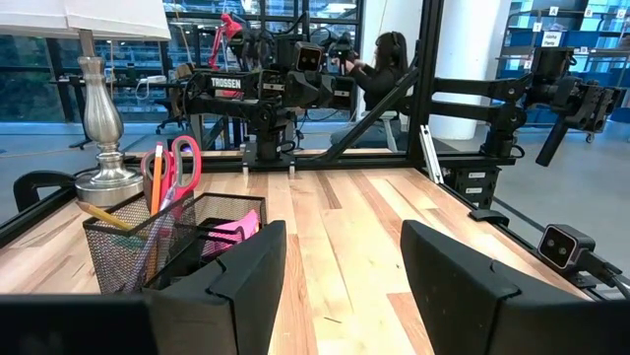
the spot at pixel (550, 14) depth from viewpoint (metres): 4.065
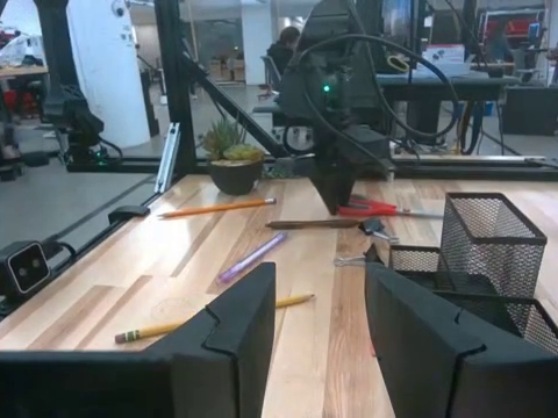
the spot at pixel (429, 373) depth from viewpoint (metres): 0.068
